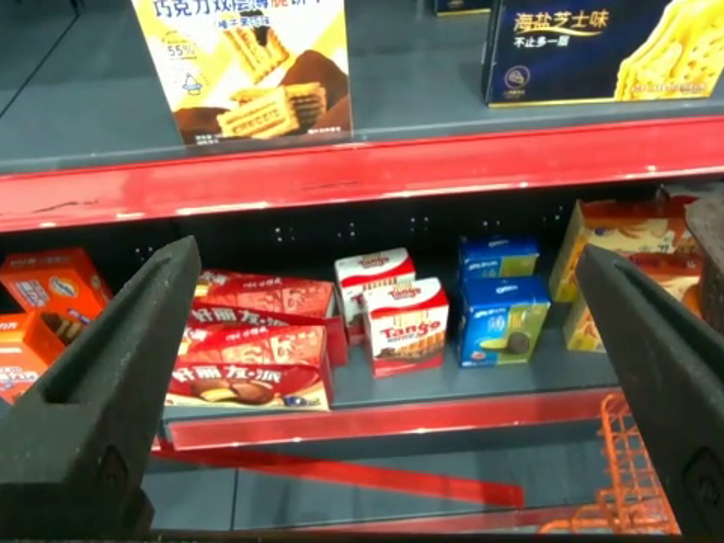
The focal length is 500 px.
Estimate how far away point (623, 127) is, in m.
0.34
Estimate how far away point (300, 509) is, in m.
0.92
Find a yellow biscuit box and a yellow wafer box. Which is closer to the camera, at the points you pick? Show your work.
Yellow biscuit box: pixel (625, 227), depth ≈ 61.9 cm
Yellow wafer box: pixel (249, 55), depth ≈ 28.1 cm
Depths: 28.1 < 61.9
Answer: yellow wafer box
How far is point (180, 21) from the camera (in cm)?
26.4
